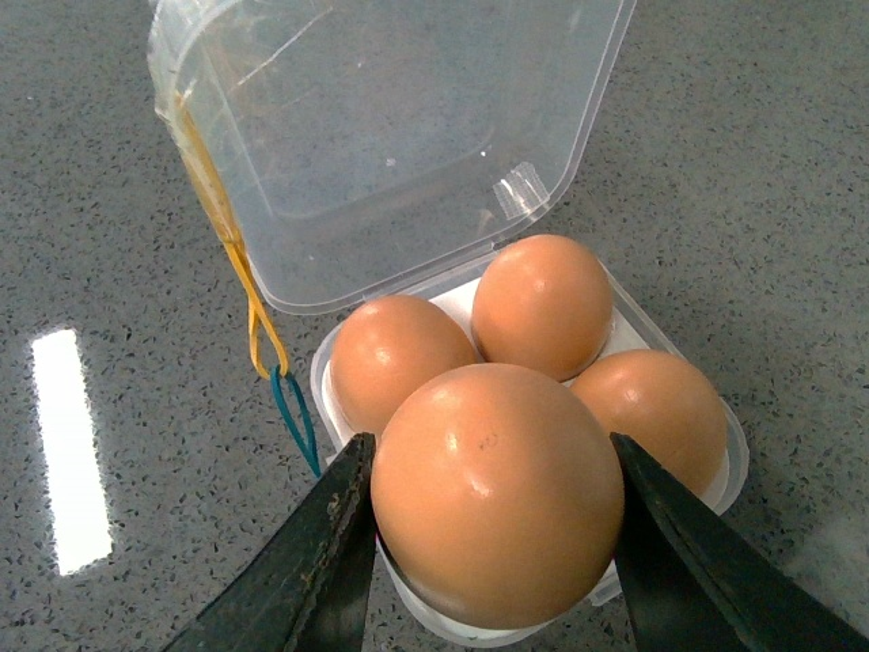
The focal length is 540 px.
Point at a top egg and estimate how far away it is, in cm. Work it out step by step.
Pixel: (541, 315)
Opposite edges: (478, 285), (610, 322)
Size in pixels = √((610 − 478)² + (322 − 285)²) = 137 px
Physical size ≈ 4.0 cm
Distance = focal length × physical size ÷ size in pixels = 540 × 4.0 ÷ 137 = 15.8 cm
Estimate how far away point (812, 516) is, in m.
0.167
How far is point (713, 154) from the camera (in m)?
0.259
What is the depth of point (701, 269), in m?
0.221
